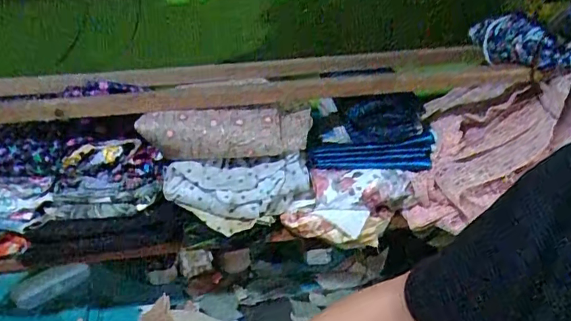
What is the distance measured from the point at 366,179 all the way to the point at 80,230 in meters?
0.431

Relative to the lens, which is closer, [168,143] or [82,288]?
[168,143]

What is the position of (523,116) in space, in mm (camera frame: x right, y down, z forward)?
(360, -67, 742)

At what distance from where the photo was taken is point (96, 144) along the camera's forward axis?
2.287 feet

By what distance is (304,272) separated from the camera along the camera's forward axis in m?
1.061

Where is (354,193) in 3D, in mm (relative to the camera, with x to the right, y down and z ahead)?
(103, 50, 739)

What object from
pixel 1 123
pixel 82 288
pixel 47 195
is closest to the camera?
pixel 1 123

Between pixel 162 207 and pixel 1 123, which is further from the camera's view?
pixel 162 207

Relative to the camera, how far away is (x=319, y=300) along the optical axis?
0.970 m

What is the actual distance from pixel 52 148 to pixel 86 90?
95 mm

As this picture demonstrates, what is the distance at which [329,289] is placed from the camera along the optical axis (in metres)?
1.002

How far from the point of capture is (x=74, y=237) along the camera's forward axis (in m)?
0.730

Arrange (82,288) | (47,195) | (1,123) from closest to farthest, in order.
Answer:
(1,123), (47,195), (82,288)

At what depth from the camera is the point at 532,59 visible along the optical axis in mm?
683

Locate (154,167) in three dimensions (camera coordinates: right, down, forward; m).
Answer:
(-0.201, 0.011, 0.754)

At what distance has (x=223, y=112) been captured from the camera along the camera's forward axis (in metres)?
0.670

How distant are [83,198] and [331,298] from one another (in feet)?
1.690

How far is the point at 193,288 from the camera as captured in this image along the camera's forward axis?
3.554 ft

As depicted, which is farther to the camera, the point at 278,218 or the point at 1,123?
the point at 278,218

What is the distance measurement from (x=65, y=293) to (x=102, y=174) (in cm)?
39.7

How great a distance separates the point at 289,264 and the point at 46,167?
0.556 m

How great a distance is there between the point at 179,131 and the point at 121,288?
0.514m

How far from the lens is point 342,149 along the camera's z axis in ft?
2.434
